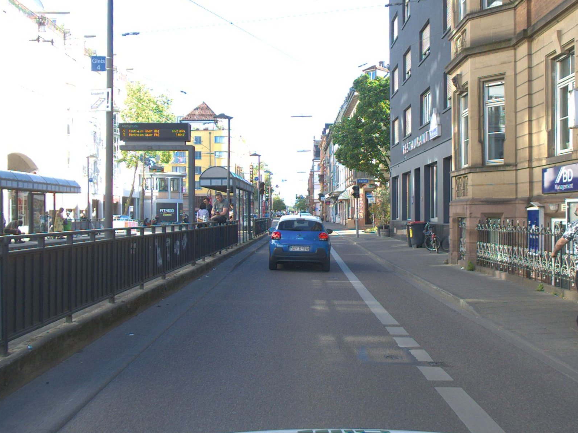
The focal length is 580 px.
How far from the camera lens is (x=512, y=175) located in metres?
14.5

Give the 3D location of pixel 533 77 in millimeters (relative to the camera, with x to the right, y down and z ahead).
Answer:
(5831, -3177, 13680)

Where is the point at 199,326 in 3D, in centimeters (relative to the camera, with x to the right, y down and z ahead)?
(-124, 144, 812)

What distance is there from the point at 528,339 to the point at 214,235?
1038 centimetres

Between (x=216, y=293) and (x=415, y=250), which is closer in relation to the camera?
(x=216, y=293)

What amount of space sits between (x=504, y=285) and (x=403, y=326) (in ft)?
14.5

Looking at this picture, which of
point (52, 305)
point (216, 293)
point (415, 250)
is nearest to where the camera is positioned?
point (52, 305)

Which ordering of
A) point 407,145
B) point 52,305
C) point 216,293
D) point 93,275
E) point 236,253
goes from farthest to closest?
point 407,145 → point 236,253 → point 216,293 → point 93,275 → point 52,305

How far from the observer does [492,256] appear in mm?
13948

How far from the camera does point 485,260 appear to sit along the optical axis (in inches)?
579

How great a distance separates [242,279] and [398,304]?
4205 millimetres

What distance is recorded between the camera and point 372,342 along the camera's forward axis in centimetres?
732

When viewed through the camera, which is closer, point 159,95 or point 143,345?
point 143,345

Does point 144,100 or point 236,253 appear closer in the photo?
point 236,253

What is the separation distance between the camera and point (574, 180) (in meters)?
11.6

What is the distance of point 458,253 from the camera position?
1679 cm

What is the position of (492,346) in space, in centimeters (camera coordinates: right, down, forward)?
(253, 154, 716)

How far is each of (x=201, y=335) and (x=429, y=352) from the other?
113 inches

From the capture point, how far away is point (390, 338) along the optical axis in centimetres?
756

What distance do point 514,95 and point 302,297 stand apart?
25.4 feet

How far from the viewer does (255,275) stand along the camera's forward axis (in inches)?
556

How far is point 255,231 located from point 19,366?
26.1m

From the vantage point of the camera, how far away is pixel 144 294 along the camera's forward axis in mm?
8855
